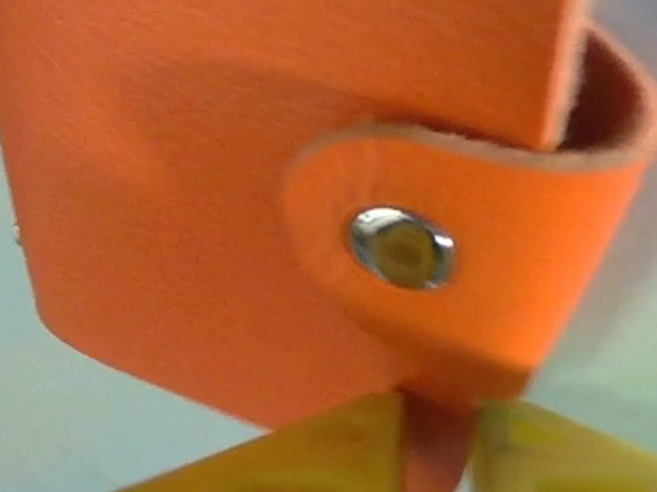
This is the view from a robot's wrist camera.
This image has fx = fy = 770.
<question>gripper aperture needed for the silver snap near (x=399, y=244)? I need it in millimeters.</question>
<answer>10</answer>
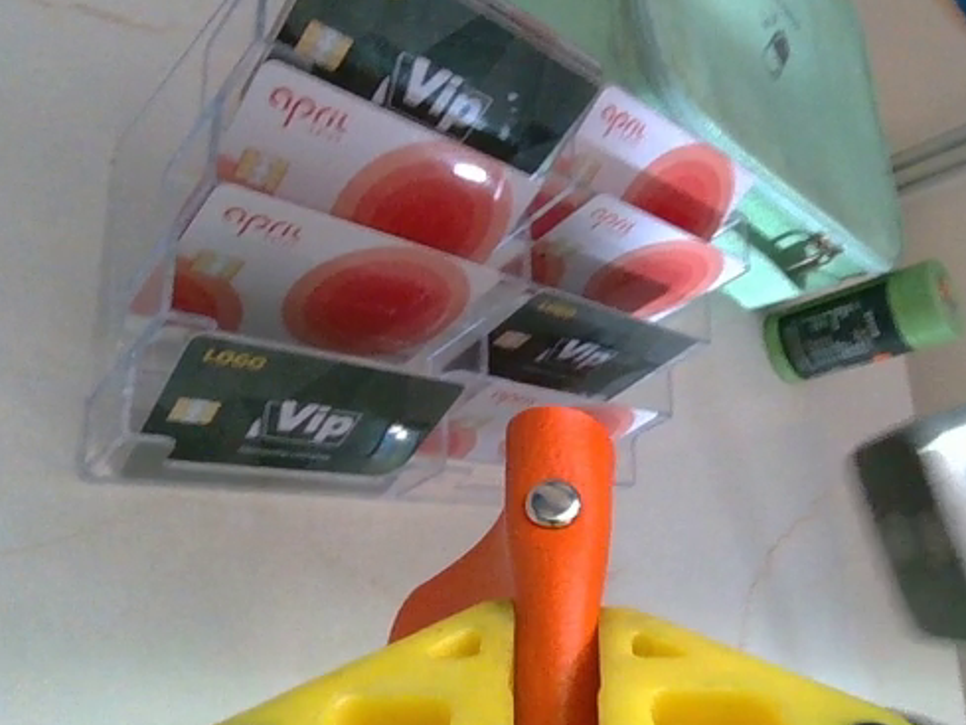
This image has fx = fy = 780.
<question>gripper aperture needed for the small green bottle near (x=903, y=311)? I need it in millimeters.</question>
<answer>46</answer>
